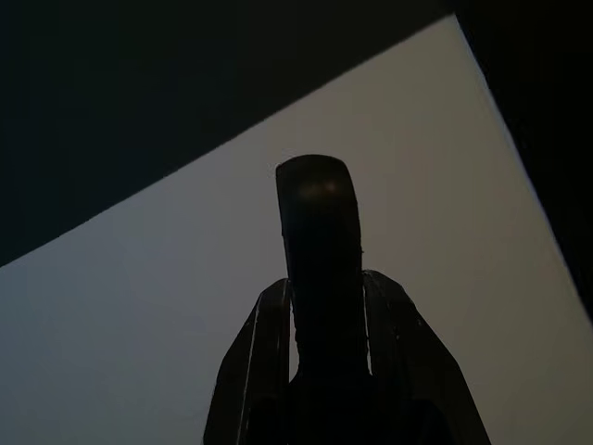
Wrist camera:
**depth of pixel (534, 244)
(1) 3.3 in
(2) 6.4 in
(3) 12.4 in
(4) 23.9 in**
(3) 12.4 in

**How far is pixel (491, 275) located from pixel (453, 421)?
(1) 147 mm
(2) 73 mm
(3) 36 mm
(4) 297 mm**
(4) 297 mm

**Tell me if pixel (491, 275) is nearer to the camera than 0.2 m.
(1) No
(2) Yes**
(1) No

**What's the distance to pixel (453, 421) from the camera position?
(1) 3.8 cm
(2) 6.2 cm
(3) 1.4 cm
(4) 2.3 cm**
(2) 6.2 cm

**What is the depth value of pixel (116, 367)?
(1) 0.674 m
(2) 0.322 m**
(2) 0.322 m

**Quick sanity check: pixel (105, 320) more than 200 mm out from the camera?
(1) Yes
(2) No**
(1) Yes

